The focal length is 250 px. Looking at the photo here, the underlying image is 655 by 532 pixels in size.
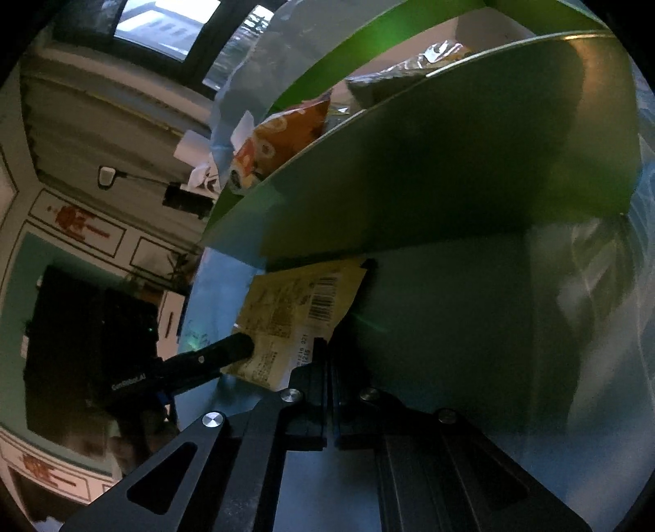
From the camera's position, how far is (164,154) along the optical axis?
1.140 meters

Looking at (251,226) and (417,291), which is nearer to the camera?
(417,291)

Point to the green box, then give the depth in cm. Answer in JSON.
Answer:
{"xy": [450, 172], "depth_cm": 6.4}

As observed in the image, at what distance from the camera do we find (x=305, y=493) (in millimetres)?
94

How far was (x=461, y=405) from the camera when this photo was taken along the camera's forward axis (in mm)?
69

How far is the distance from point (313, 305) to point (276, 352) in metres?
0.038

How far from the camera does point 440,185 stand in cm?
7.1

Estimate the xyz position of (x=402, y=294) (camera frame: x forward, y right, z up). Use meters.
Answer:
(0.107, 0.034, -0.006)

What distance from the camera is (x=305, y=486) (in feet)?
0.315

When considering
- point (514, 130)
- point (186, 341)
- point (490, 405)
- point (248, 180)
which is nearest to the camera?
point (514, 130)

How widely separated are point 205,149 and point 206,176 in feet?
1.392

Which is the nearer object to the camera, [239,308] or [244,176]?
[244,176]

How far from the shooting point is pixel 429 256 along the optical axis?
103mm

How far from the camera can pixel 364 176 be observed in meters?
0.078

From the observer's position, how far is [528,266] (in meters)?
0.067

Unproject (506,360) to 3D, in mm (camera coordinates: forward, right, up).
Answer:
(63, 58, -26)

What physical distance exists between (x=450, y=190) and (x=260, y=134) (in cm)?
11.0

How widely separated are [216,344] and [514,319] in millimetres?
172
